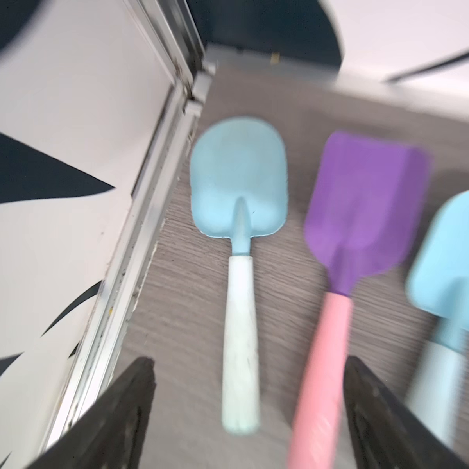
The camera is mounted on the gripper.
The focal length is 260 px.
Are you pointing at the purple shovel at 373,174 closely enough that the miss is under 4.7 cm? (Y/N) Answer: N
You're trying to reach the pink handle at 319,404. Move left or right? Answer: Right
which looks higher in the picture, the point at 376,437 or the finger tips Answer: The finger tips
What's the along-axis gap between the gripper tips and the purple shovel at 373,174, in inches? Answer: About 4.5 in
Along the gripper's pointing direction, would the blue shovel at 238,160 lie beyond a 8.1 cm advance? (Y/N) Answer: Y
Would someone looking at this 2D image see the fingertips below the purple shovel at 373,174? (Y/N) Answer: Y
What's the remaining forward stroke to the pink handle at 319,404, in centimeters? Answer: About 3.2 cm
